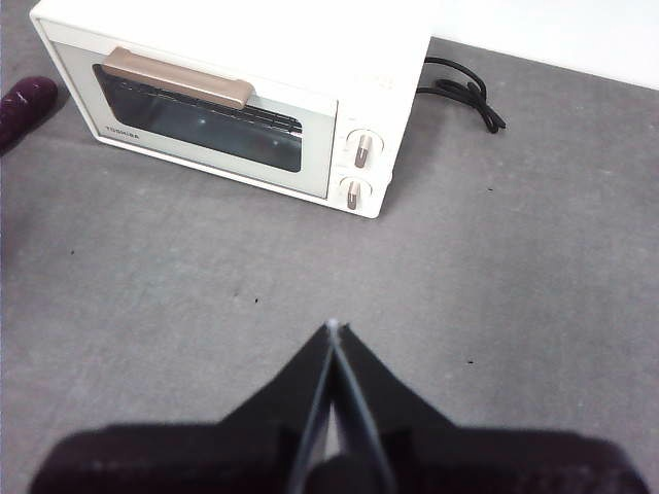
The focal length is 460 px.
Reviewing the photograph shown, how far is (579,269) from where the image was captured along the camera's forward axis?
1.936 feet

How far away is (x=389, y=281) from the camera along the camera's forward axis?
558 millimetres

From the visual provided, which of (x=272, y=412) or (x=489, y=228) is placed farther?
(x=489, y=228)

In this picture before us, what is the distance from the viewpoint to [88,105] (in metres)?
0.538

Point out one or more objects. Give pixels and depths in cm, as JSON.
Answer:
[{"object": "oven", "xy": [238, 92], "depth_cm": 41.9}, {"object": "eggplant", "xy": [26, 98], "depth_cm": 59.4}]

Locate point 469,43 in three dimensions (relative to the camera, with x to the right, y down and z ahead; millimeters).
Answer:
(221, -341, 787)

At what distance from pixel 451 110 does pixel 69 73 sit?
1.655ft

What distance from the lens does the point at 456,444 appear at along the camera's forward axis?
56 millimetres

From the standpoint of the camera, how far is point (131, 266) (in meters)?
0.535

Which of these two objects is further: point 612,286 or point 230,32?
point 612,286

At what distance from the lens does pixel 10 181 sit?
0.572 m

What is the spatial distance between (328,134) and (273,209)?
0.164 meters

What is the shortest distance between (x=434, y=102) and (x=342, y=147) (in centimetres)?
30.6

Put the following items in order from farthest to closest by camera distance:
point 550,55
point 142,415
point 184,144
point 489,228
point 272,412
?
point 550,55 > point 489,228 > point 184,144 > point 142,415 > point 272,412

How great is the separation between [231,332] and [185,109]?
0.265m

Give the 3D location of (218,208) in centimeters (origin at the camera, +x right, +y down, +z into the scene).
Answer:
(-15.0, -4.7, 58.3)

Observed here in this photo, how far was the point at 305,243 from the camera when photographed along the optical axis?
1.873 ft

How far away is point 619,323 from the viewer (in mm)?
559
